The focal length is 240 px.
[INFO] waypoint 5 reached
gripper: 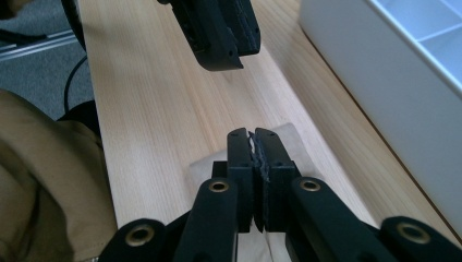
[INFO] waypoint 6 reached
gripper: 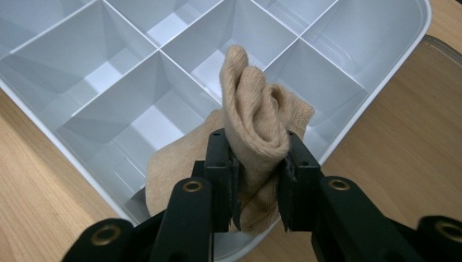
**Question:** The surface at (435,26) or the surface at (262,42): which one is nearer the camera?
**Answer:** the surface at (262,42)

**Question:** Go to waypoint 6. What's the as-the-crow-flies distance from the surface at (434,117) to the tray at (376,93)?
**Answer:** 5.4 in

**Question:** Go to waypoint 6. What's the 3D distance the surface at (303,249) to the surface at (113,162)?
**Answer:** 6.2 in

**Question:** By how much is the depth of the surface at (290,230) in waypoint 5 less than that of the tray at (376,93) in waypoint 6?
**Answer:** 2.8 in

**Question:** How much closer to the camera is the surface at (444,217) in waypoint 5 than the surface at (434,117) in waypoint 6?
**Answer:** 2.0 in

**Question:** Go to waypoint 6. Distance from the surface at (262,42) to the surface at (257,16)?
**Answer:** 0.9 in

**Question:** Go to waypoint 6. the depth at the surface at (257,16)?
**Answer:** 7.3 in

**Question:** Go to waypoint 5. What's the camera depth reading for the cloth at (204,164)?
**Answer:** 7.5 in

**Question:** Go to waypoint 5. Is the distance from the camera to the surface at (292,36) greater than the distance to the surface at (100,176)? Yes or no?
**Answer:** yes

